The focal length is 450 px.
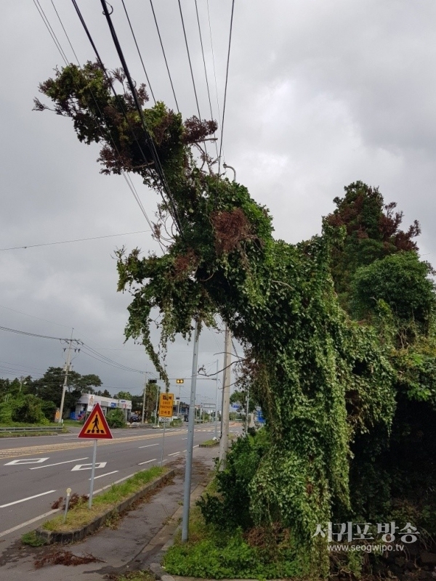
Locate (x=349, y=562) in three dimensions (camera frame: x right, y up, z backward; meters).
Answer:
(1.90, -3.92, -6.43)

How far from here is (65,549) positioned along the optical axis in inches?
292

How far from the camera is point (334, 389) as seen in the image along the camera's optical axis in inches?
248

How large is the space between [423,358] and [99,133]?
6480 millimetres

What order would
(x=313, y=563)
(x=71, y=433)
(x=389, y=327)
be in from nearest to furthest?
(x=313, y=563) → (x=389, y=327) → (x=71, y=433)

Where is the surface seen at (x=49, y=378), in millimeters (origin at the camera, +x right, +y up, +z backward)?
(-27654, -14514, -73375)

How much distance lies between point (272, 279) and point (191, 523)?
529 cm

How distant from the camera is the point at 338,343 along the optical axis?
687 cm

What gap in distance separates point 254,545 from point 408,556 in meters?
2.43

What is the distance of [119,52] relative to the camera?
16.1ft

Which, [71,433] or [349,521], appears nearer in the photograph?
[349,521]

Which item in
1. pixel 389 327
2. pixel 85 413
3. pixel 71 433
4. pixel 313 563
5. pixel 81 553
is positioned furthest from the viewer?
pixel 85 413

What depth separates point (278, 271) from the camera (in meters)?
6.81

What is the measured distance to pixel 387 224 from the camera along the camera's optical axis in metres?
17.6

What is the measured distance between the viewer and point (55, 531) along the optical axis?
7.76m

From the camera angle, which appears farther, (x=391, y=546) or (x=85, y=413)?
(x=85, y=413)

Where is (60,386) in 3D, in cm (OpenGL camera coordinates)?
(-2538, -1541, -7200)

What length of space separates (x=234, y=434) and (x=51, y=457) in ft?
101

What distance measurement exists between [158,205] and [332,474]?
4940 millimetres

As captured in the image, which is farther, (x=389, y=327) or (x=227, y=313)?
(x=389, y=327)

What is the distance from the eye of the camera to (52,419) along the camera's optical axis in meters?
56.8

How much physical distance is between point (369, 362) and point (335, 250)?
2077 mm

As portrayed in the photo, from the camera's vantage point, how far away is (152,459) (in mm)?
21922
